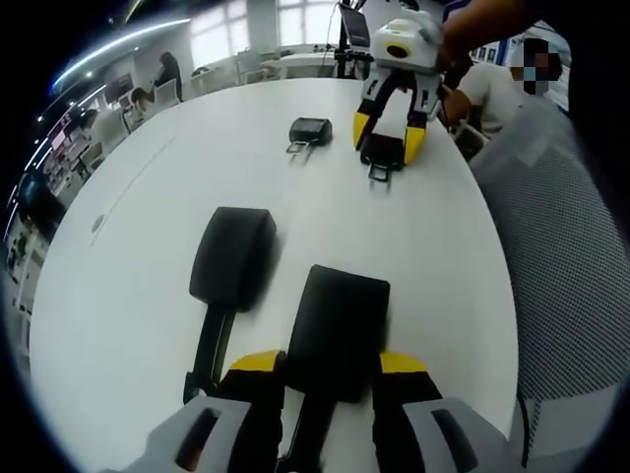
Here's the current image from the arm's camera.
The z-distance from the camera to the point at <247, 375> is 0.076 m.
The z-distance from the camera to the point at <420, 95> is 0.178 m.
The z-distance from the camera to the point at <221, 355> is 0.118 m.
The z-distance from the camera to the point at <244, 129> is 0.288 m.
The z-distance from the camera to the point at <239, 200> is 0.194 m.
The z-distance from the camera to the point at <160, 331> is 0.123 m.
